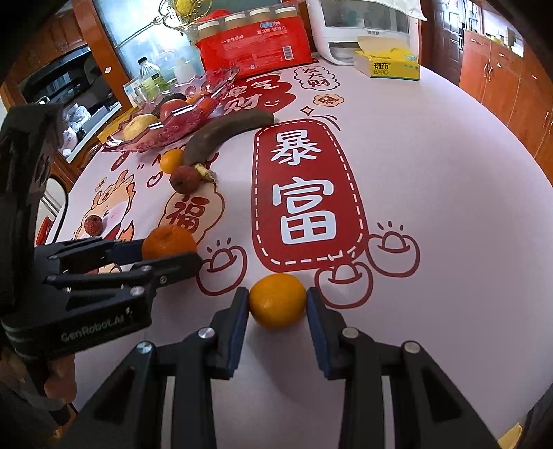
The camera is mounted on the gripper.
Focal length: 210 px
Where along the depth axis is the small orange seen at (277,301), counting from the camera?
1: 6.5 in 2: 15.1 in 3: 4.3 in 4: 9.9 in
3: 4.3 in
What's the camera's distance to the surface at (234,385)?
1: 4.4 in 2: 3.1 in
1: 4.4 in
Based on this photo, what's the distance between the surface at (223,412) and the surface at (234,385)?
0.9 in.
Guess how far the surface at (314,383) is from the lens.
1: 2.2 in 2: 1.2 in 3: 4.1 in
3: 4.1 in
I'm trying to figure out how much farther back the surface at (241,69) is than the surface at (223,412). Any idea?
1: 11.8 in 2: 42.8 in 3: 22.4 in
1: 11.8 in
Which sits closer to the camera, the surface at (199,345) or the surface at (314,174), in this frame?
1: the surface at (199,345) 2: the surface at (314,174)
1: the surface at (199,345)
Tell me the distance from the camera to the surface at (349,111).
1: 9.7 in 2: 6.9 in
1: 9.7 in
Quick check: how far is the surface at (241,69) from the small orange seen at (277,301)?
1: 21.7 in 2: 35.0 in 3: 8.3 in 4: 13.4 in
1: 21.7 in
